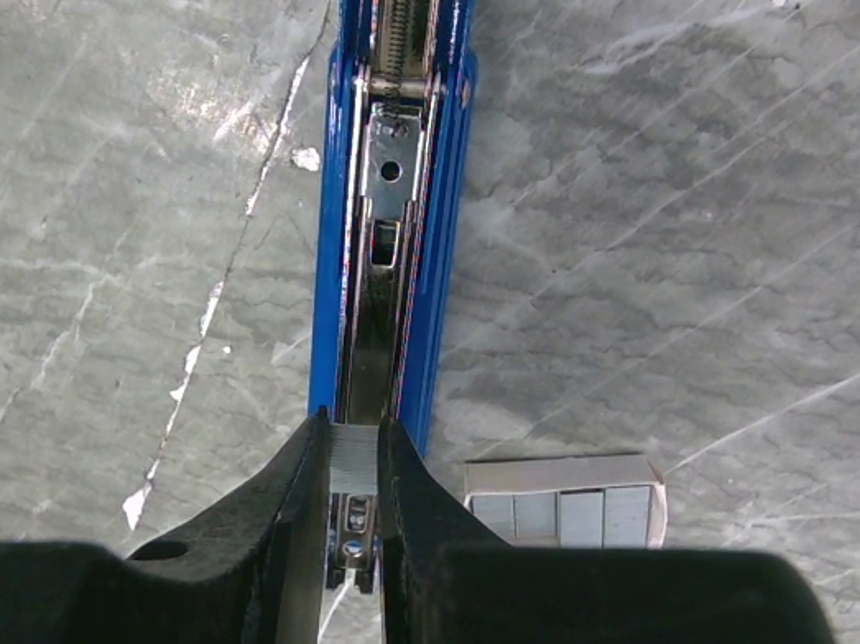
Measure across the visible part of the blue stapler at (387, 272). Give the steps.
Real span ≈ 3.0 cm
Edges: (318, 268), (447, 276)
Apparent span = √((447 - 318)² + (276 - 268)²) = 129 px
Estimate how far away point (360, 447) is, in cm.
15.4
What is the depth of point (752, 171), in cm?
14.8
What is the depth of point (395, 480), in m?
0.101
